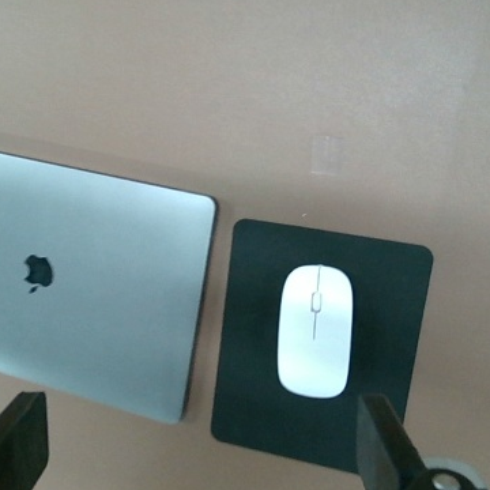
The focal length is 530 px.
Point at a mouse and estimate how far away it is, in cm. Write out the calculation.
Position in the image: (316, 316)
Endpoints: (310, 396), (319, 264)
Size in pixels = sqrt((319 - 310)^2 + (396 - 264)^2) = 132 px
Actual size ≈ 11.3 cm
Distance = focal length * actual size / size in pixels = 530 * 11.3 / 132 = 45.4 cm
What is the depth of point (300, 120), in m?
0.42
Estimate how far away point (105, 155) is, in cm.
46.4
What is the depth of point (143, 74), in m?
0.45
